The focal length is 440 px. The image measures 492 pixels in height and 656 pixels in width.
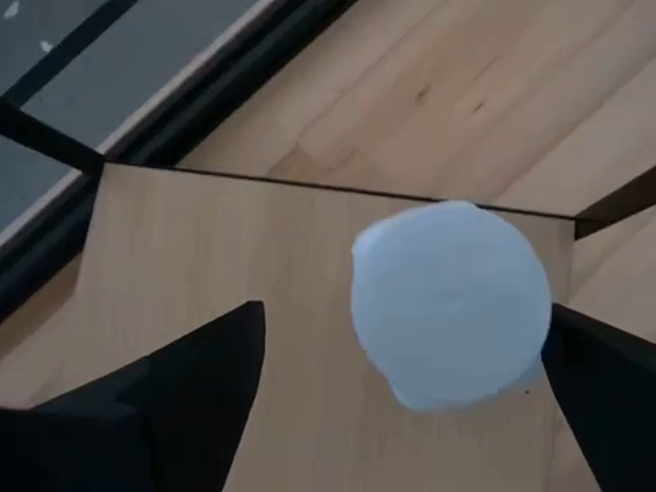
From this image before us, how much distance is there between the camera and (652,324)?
186 mm

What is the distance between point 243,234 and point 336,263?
4.0 centimetres

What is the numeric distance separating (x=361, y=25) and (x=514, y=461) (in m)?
0.218

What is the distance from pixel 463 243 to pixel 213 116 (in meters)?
0.191

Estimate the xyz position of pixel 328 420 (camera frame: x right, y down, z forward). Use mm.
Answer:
(1, 65, 165)

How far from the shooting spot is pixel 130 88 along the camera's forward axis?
4.031 feet

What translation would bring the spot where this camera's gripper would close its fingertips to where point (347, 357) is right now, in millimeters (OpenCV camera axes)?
(-13, 22, 59)

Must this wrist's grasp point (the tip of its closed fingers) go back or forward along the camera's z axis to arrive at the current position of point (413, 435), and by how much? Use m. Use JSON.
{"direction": "forward", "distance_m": 0.050}

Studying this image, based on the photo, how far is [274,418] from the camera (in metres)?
0.169

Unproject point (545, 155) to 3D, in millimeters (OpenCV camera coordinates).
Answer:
(107, -44, 207)

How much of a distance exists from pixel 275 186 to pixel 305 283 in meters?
0.042

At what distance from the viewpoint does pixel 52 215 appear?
0.234 m

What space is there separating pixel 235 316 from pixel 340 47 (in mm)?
187

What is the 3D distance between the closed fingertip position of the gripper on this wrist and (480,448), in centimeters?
7.8

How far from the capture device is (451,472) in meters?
0.154

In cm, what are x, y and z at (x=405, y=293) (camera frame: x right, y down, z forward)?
(1.5, 0.9, 8.2)

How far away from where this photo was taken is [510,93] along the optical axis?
0.705ft

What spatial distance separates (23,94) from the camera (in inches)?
50.91

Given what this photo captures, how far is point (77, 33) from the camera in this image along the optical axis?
126.5 centimetres

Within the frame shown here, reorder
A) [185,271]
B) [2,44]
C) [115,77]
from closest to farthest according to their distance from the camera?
1. [185,271]
2. [115,77]
3. [2,44]

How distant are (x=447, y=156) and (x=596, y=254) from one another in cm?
8.4

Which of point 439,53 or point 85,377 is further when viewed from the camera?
point 439,53

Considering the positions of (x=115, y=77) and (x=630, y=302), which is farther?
(x=115, y=77)

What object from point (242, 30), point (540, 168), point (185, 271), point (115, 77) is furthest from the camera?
point (115, 77)

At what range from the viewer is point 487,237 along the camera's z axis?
81 mm

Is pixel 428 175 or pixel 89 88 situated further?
pixel 89 88

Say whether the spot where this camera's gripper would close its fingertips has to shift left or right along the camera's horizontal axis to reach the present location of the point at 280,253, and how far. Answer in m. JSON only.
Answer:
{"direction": "left", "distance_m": 0.039}
